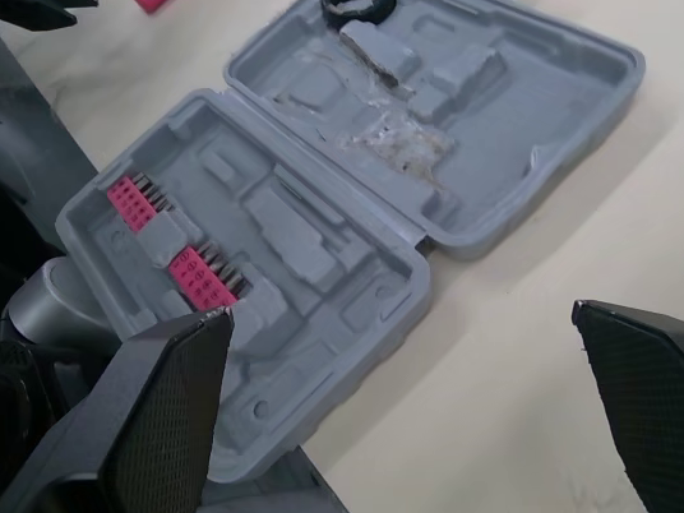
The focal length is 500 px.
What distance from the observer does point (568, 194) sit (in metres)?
0.212

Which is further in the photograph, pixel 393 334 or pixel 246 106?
pixel 246 106

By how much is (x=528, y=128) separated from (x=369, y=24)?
0.389ft

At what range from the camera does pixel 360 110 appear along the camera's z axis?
0.881 feet

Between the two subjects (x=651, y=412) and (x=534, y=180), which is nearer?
(x=651, y=412)

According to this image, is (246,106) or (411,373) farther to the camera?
(246,106)

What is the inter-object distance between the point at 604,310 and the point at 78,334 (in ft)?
1.205

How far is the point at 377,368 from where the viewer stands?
204mm

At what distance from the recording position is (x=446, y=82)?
245 millimetres

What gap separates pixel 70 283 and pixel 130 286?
14.3 cm

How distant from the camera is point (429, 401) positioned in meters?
0.190

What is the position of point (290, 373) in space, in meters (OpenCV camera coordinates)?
(-0.021, 0.048, 0.205)

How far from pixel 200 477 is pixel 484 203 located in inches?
6.54

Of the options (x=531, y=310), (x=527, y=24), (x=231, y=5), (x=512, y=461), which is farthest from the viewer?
(x=231, y=5)

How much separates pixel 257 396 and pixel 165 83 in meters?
0.245

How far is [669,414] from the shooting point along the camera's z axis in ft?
0.231

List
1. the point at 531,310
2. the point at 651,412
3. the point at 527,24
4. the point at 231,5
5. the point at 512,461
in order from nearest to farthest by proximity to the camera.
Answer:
1. the point at 651,412
2. the point at 512,461
3. the point at 531,310
4. the point at 527,24
5. the point at 231,5

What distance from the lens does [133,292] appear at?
25.6 centimetres

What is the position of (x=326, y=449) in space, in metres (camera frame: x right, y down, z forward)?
(-0.006, 0.075, 0.194)

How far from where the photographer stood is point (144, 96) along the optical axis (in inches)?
13.94

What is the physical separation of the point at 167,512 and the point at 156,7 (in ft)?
1.394

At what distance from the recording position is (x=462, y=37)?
261 mm

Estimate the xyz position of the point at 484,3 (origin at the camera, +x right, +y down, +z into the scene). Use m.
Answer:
(0.073, -0.129, 0.257)
